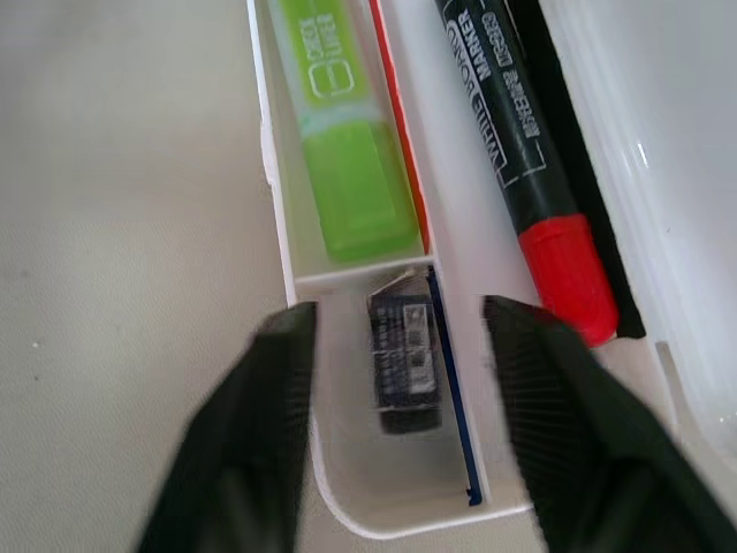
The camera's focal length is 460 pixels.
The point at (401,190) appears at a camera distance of 12.5 centimeters.
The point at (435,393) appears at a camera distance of 11.9 centimeters.
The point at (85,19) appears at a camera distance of 17.1 centimeters.
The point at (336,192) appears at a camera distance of 12.4 centimeters.
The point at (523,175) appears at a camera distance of 12.2 centimeters.
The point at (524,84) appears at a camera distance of 12.5 centimeters.
